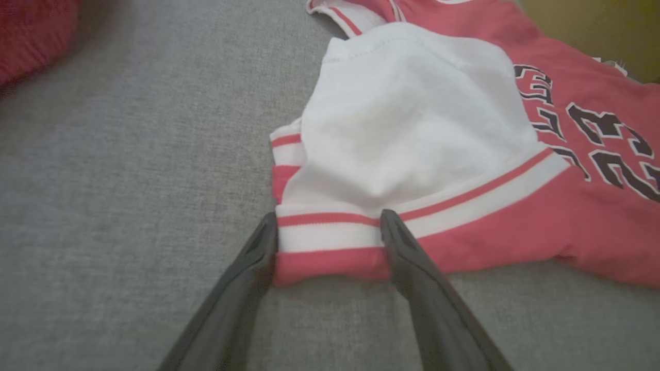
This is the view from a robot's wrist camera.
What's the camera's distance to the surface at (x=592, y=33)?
around 45.2 centimetres
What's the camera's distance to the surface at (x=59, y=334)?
around 6.9 centimetres
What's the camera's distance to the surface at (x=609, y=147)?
around 17.7 centimetres
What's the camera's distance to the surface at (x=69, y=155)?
around 8.9 centimetres
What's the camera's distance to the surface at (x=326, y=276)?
around 9.5 centimetres
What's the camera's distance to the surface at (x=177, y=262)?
around 8.4 centimetres
